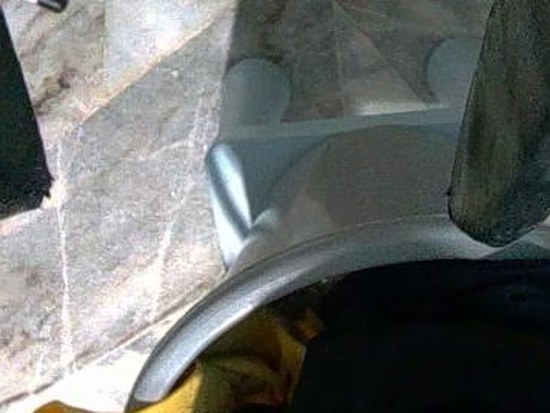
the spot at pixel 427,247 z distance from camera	9.4 inches
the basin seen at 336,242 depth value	9.7 inches
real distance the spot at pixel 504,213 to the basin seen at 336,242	6.4 inches
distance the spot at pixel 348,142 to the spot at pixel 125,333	24.0 inches
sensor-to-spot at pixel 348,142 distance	20.6 inches
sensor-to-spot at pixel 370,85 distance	31.7 inches
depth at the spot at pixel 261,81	29.7 inches
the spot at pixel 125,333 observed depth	39.1 inches
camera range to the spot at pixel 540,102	2.6 inches
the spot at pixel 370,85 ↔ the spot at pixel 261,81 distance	5.9 inches
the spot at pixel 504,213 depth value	3.3 inches
